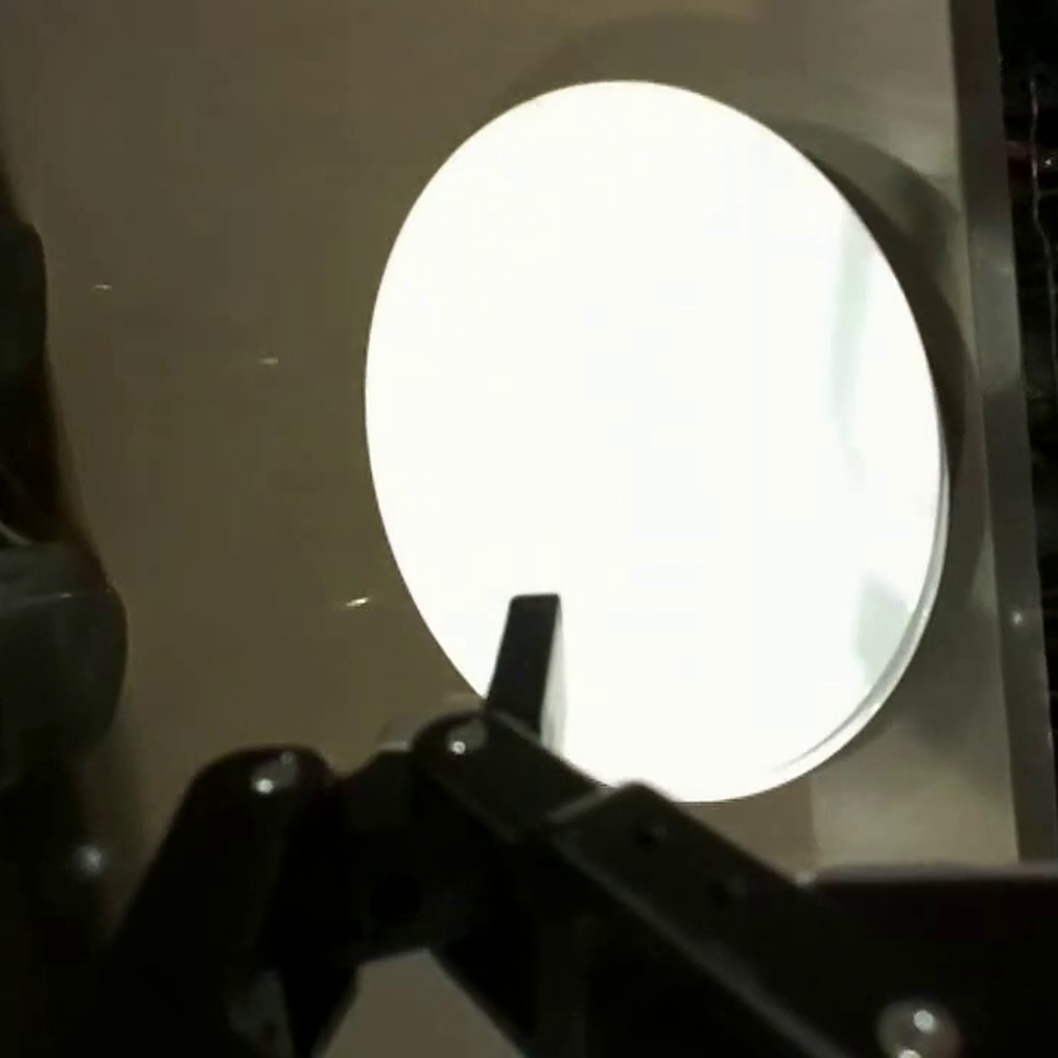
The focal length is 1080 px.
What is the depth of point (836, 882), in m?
0.096
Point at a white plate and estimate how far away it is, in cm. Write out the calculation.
Position in the image: (657, 428)
Edges: (592, 84), (716, 798)
Apparent size = √((716 − 592)² + (798 − 84)²) = 725 px
True size ≈ 20.6 cm
Depth = focal length × true size / apparent size = 1080 × 20.6 / 725 = 30.7 cm
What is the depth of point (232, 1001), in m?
0.080
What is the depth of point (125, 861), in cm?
59.6
